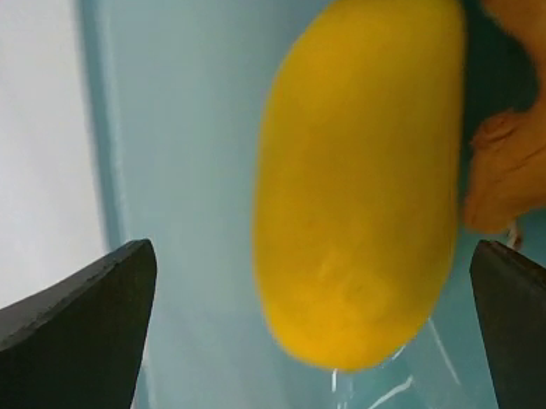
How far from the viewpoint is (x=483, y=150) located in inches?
5.54

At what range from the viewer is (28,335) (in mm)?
86

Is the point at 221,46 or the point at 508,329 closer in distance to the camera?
the point at 508,329

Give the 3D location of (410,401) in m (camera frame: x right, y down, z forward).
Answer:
(0.059, 0.082, 0.220)

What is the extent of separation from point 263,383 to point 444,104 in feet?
0.648

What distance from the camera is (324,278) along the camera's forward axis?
139 mm

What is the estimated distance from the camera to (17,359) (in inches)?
3.22

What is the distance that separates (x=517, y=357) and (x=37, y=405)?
90mm

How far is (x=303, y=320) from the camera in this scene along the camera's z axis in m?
0.145

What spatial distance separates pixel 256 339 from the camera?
0.930 ft

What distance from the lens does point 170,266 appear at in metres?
0.327

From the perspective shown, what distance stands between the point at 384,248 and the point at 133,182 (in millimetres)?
237

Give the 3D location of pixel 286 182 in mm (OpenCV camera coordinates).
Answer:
(4, -7, 142)

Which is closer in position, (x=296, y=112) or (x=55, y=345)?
(x=55, y=345)

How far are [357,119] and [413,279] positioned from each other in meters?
0.043

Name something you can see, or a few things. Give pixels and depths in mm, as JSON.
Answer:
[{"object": "yellow lemon-like fruit", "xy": [359, 172], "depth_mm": 132}]

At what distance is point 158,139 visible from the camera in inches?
12.46

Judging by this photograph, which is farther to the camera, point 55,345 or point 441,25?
point 441,25
